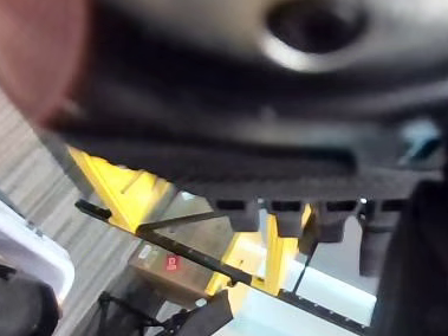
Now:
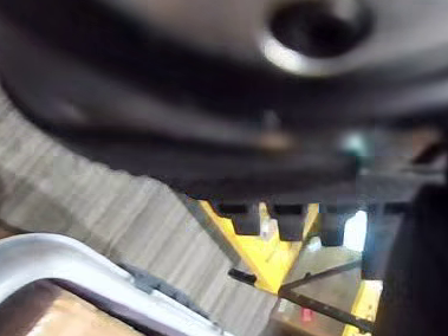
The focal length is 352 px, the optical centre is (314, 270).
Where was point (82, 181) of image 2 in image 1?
out of view
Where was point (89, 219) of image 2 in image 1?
out of view
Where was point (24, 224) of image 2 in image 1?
out of view
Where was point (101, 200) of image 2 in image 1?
out of view
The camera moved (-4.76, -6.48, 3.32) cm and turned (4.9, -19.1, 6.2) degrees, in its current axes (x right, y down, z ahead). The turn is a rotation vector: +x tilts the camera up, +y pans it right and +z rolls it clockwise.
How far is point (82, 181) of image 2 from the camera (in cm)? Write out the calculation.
Same point in image 1: out of view, so can't triangulate
Depth ≈ 78.5 cm
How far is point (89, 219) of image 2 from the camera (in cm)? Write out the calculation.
Same point in image 1: out of view, so can't triangulate
Depth ≈ 82.4 cm
